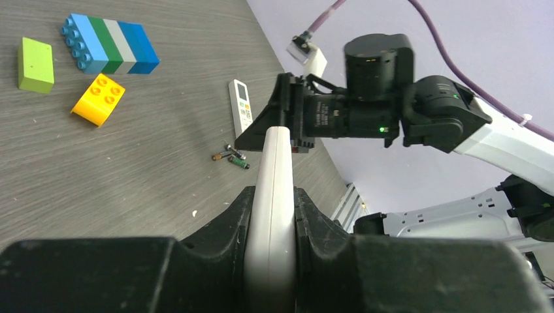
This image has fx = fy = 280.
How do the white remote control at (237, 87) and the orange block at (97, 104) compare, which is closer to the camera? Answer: The nearer one is the orange block.
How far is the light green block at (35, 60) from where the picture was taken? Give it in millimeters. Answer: Its depth is about 293 millimeters.
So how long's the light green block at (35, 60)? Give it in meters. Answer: Around 0.055 meters long.
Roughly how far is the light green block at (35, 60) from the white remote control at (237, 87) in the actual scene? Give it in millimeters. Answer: About 330 millimeters apart.
